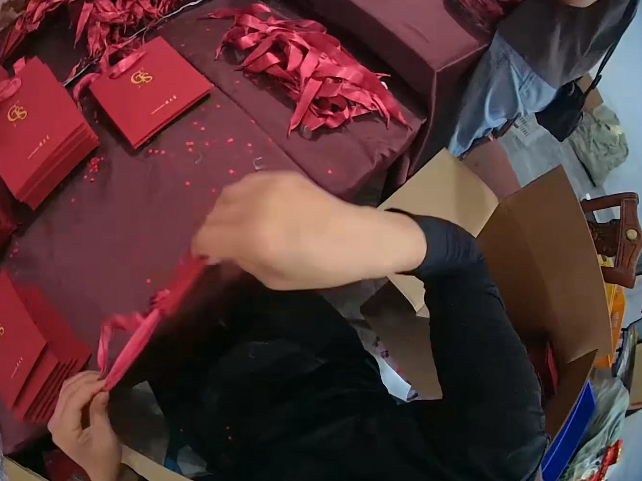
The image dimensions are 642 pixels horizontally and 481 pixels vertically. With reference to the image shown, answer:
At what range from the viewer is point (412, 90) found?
0.476 metres

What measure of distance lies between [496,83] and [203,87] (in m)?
0.708

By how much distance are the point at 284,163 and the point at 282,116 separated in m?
0.076

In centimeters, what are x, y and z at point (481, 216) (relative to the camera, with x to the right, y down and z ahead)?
(34.7, -4.8, 56.2)

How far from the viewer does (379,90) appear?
1.391 ft

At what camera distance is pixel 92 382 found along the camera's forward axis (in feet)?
0.564

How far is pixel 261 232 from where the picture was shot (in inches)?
6.58

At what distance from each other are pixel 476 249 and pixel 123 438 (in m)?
1.254

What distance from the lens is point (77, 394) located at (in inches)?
6.23

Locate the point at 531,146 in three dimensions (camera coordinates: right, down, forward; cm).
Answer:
(151.1, -62.0, 159.5)

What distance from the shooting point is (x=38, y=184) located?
238mm

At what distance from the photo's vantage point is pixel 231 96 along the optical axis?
0.376 meters

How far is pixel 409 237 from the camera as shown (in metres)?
0.224

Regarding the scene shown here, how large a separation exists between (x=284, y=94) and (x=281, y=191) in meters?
0.290

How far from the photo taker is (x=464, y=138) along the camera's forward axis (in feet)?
2.725

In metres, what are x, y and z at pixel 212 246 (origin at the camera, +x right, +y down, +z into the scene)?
(-0.069, 0.004, 0.178)
